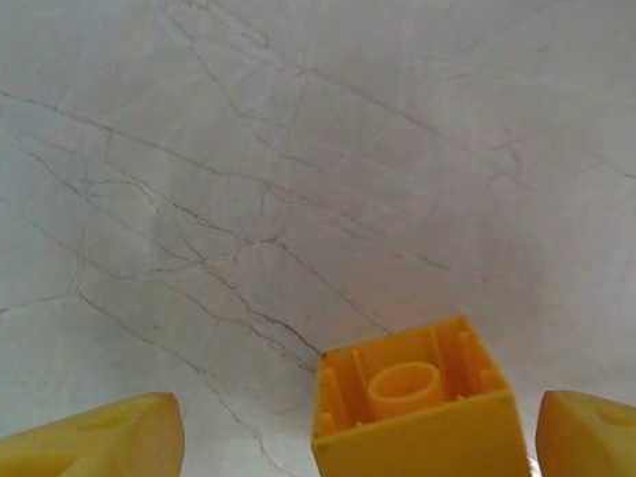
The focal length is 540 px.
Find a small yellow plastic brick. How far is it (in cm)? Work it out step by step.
Location: (417, 457)
Endpoints: (319, 471), (520, 426)
Apparent size = √((520 − 319)² + (471 − 426)²) = 206 px
Actual size ≈ 3.1 cm
Depth = focal length × actual size ÷ apparent size = 540 × 3.1 ÷ 206 = 8.1 cm
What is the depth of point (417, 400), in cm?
8.6
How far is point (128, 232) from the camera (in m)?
0.107
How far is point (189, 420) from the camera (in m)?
0.114
